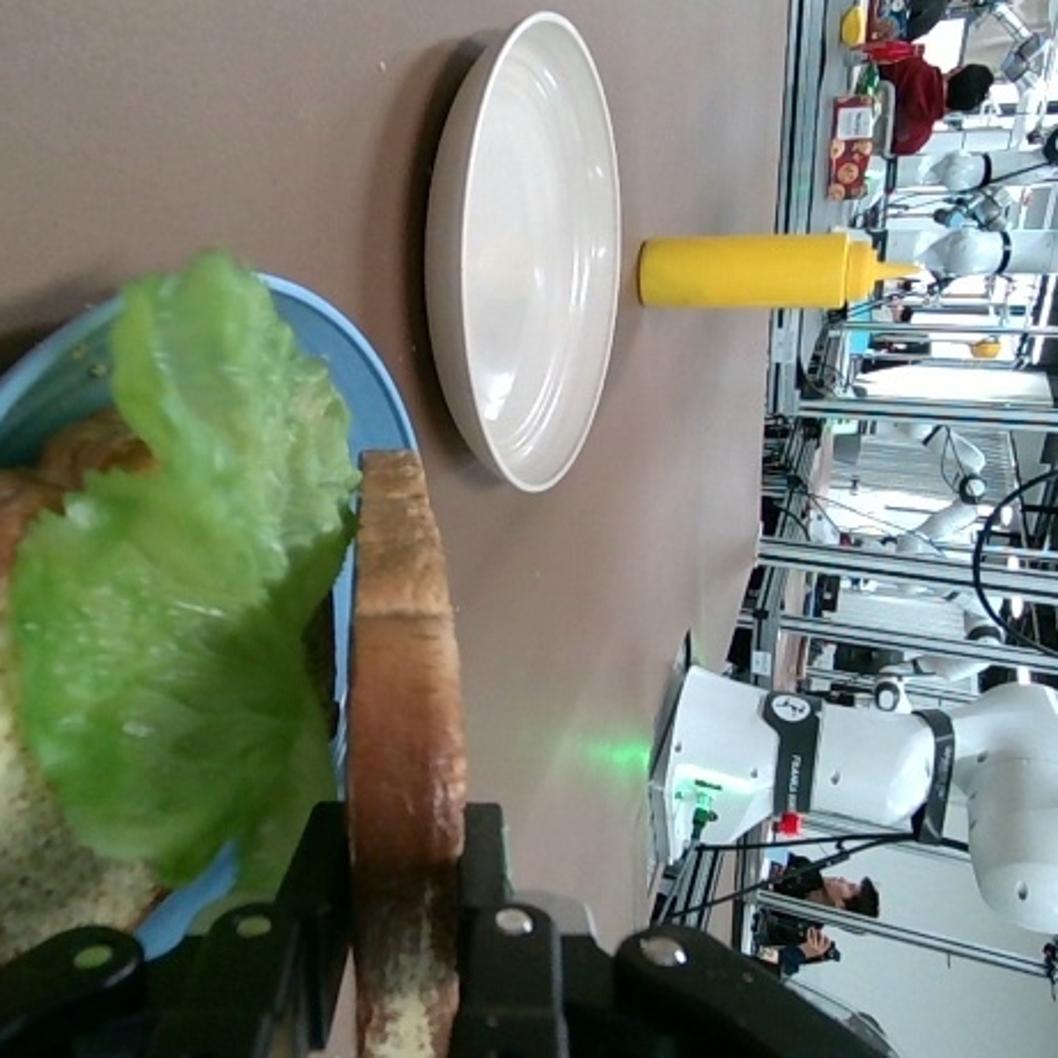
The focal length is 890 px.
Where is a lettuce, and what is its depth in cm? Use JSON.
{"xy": [164, 600], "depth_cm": 16.1}
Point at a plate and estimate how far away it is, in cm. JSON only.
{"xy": [56, 386], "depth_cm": 17.5}
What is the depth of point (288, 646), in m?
0.185
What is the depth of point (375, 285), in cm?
31.4
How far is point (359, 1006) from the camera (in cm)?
13.7
